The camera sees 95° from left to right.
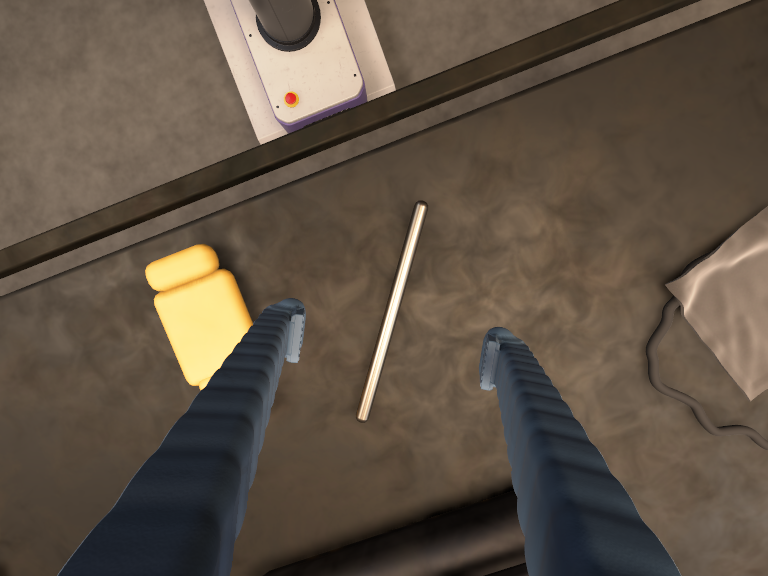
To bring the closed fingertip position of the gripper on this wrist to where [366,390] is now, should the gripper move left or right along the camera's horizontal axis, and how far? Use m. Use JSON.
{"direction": "left", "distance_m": 0.034}

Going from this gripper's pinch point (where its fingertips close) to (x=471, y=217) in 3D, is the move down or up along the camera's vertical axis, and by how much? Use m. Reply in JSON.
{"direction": "up", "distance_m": 0.153}

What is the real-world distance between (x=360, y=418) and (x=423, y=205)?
34.1 centimetres

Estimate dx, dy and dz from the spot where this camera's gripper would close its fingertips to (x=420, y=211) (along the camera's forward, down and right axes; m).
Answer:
(0.219, -0.158, 0.047)

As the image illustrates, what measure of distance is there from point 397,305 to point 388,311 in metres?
0.017

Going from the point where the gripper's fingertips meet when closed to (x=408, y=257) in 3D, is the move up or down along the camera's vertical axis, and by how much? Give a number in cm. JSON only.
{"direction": "up", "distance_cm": 9.1}

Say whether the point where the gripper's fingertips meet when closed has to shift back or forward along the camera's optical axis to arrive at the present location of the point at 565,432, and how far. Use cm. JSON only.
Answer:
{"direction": "back", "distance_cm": 17.2}

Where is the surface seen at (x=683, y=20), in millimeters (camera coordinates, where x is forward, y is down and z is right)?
(1249, -955, 1069)

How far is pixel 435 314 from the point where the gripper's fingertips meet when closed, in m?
0.263

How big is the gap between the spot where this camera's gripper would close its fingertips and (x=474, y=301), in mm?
284

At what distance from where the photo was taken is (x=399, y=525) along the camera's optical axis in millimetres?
583

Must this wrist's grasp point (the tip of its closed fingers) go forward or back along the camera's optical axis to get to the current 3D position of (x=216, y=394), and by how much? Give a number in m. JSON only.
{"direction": "back", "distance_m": 0.182}

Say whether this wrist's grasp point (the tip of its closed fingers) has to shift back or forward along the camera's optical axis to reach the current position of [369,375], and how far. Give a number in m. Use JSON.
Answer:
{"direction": "forward", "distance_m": 0.244}

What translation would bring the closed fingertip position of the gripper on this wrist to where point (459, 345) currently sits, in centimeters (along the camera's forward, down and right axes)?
(25.6, 4.6, 11.3)

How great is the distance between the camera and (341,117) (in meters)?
0.522

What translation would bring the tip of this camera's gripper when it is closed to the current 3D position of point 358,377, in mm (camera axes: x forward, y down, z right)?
(265, 99, -48)

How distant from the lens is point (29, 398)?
1.915ft

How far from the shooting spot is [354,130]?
52.4 cm

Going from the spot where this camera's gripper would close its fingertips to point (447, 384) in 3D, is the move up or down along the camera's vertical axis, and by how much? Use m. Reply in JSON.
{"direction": "down", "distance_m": 0.110}
